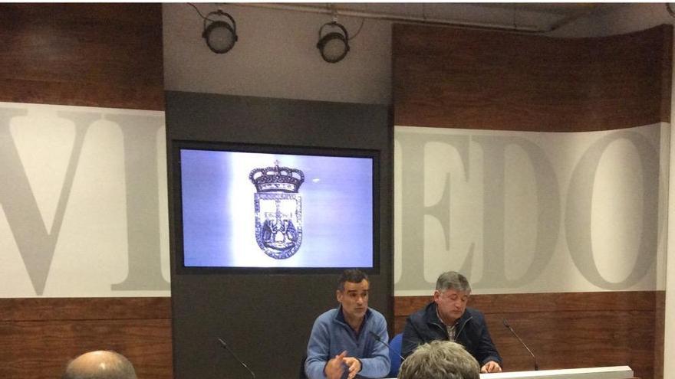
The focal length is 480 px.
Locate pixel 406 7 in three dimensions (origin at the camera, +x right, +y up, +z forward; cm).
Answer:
(55, 146, 386)

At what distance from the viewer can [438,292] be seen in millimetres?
2498

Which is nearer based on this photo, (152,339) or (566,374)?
(566,374)

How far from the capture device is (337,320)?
2396 millimetres

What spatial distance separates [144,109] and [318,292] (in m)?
1.75

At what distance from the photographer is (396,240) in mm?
3598

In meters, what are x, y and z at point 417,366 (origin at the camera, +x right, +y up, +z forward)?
(0.20, -0.44, 1.18)

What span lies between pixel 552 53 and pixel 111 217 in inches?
138

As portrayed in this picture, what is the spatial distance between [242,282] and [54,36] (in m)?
2.00

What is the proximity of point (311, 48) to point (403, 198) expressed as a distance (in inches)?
53.1

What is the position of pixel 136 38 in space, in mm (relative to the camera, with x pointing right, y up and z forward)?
(-1322, 992, 3160)

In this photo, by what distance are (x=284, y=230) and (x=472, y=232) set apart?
145 centimetres

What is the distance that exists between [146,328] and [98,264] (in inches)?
20.4

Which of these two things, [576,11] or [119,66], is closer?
[119,66]

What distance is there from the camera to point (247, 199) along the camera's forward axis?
347 cm

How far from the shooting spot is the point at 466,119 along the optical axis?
3.72 m

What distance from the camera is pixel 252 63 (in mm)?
3613

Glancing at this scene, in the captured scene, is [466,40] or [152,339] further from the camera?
[466,40]

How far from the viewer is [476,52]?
372 cm

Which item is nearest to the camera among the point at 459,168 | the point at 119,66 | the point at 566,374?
the point at 566,374

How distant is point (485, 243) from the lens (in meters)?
3.76

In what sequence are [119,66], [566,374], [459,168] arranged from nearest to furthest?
[566,374] < [119,66] < [459,168]

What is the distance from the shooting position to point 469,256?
373 cm
